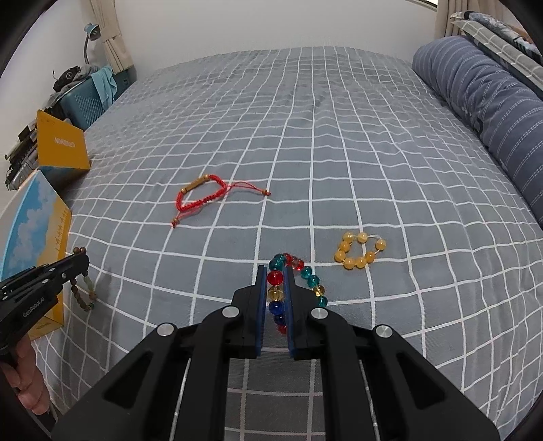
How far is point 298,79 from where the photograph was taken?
541 millimetres

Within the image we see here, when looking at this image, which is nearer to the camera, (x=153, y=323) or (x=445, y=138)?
(x=153, y=323)

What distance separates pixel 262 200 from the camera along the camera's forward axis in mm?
226

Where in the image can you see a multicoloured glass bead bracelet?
(276,278)

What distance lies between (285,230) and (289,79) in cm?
56.5

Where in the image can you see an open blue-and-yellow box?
(34, 220)

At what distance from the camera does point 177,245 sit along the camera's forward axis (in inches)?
7.68

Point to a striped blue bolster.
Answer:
(492, 101)

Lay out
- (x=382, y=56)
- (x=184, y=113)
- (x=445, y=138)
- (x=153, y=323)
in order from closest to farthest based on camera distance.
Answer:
(x=153, y=323) → (x=445, y=138) → (x=184, y=113) → (x=382, y=56)

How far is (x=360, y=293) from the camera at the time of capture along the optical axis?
156mm

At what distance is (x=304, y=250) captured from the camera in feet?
0.604

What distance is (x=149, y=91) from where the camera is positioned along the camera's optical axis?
0.685 m

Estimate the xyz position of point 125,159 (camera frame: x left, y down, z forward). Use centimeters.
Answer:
(31.7, -12.8, 33.9)

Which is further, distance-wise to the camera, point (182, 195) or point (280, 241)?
point (182, 195)

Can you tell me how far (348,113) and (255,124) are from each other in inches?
7.81

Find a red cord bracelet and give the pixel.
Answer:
(200, 194)

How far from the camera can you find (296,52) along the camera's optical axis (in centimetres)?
67.2

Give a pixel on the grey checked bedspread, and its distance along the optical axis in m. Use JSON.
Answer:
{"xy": [339, 135], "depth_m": 0.319}

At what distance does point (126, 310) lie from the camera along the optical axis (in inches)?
6.07

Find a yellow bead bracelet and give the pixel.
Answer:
[360,251]

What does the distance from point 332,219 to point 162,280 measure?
178 millimetres

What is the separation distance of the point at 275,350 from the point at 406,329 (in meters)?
0.108

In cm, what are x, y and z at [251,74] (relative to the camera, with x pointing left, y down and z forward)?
(9.1, -52.1, 60.7)
